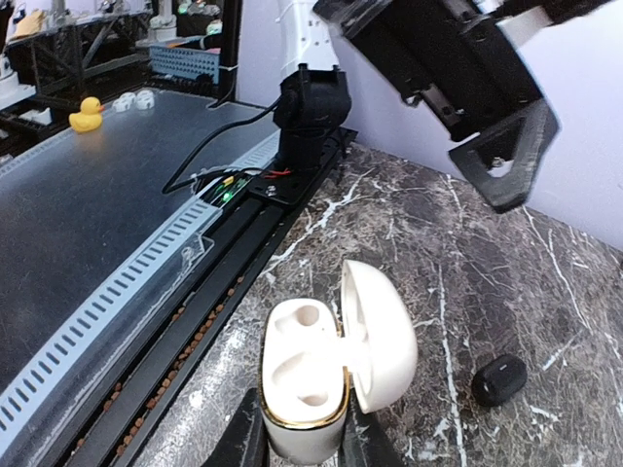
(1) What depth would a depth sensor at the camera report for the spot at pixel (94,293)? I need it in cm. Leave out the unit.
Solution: 27.0
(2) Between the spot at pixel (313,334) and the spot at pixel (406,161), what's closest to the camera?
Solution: spot at pixel (313,334)
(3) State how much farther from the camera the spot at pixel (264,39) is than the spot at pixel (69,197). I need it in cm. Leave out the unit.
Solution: 22.8
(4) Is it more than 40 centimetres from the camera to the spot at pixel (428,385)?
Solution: No.
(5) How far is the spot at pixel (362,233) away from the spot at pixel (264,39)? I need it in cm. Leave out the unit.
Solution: 46.3
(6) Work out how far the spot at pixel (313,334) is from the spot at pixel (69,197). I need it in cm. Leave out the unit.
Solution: 41.7
